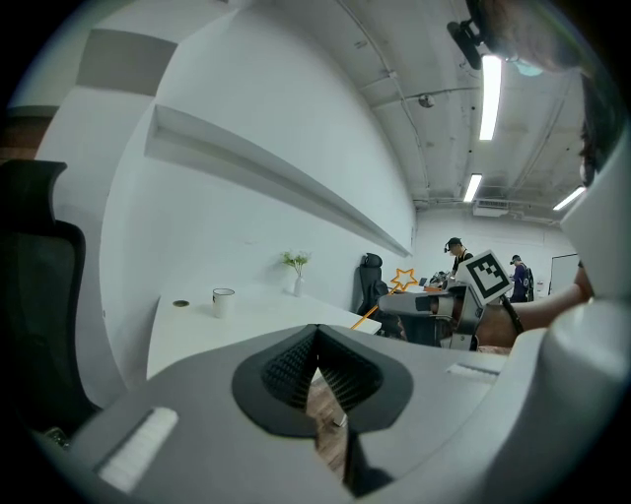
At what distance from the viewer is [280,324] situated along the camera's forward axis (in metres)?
0.520

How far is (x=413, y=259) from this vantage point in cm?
406.8

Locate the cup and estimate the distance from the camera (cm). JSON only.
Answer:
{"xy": [224, 301], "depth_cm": 45.2}

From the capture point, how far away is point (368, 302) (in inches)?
60.71

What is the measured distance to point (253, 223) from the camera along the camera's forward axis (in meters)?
0.767

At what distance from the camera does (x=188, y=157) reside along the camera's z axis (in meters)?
0.486

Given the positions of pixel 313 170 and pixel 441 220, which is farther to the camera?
pixel 441 220

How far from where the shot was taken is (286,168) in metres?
0.764

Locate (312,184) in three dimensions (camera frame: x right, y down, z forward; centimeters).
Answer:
(-2.2, -44.0, 93.2)

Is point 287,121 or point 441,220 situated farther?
point 441,220

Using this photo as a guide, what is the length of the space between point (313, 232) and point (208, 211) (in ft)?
2.316

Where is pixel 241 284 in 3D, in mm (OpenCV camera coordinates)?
(-395, 182, 733)

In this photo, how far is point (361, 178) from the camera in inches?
51.07

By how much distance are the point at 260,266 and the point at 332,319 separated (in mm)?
483

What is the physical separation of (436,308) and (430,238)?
16.354 feet

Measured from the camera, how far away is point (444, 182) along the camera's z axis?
2.874 meters

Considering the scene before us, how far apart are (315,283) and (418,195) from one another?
4174mm

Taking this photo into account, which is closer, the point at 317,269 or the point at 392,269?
the point at 317,269

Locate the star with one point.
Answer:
[401, 279]
